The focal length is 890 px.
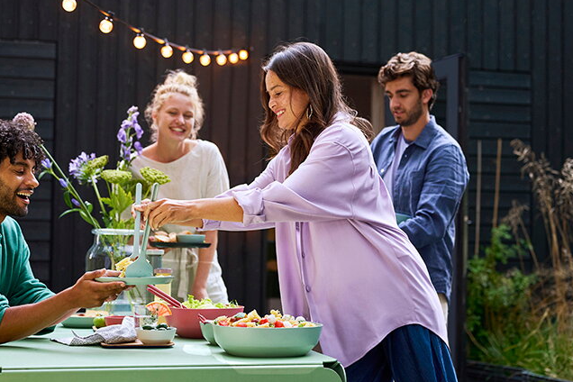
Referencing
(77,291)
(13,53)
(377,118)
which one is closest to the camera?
(77,291)

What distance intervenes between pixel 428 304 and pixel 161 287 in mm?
937

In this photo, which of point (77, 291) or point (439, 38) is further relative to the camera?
point (439, 38)

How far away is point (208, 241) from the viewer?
3785 mm

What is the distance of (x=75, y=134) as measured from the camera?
6108 mm

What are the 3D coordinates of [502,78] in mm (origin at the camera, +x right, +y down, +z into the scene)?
(1702, -885, 7017)

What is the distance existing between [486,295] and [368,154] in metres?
4.09

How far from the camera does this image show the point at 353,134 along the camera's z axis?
2.26 metres

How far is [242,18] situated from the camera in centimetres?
646

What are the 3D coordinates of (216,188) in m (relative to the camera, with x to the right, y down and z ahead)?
(-0.30, -0.01, 3.87)

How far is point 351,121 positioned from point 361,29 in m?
4.50

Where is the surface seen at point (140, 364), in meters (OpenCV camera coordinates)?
(-0.30, 0.35, 1.82)

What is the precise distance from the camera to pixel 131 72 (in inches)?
246

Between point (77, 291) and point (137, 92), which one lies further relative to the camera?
point (137, 92)

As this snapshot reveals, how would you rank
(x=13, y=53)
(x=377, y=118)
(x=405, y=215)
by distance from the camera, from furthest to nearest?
(x=377, y=118)
(x=13, y=53)
(x=405, y=215)

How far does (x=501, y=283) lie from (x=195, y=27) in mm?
2831

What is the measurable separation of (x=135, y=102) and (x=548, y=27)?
3.38 m

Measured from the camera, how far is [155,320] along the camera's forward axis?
2303 mm

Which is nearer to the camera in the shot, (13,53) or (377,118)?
(13,53)

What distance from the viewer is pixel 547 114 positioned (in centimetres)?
712

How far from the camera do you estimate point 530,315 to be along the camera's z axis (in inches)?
241

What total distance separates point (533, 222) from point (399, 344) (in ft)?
16.5

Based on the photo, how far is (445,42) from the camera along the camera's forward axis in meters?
6.89
